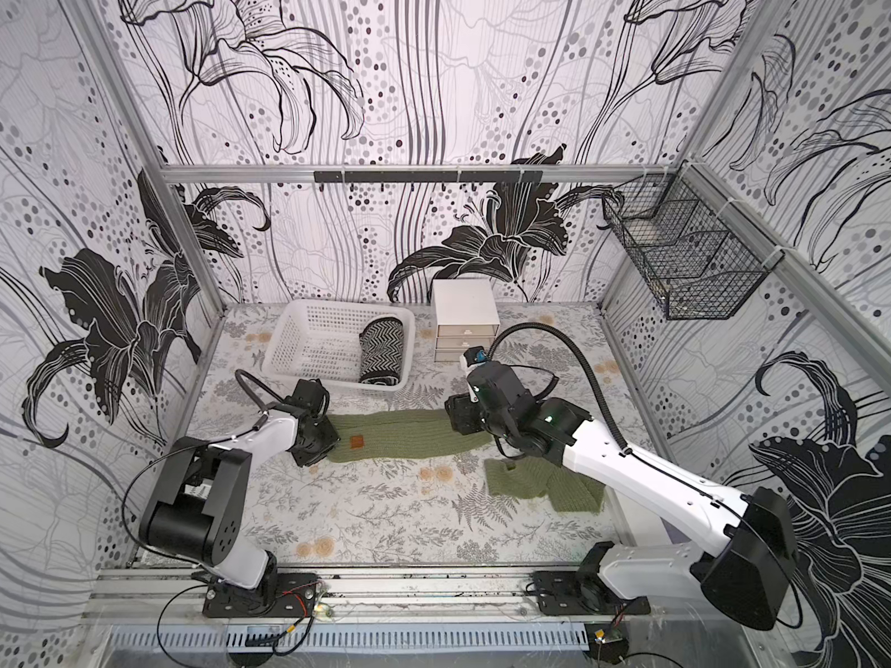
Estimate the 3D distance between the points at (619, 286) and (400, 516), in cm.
89.8
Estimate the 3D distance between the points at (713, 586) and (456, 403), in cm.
38.9
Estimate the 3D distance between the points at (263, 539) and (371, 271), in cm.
73.1
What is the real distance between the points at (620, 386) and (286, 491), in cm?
86.1
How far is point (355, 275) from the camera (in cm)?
119.2
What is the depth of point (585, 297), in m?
1.255
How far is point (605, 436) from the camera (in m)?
0.517
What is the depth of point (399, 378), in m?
0.956
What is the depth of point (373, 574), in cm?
78.6
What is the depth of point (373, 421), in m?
0.993
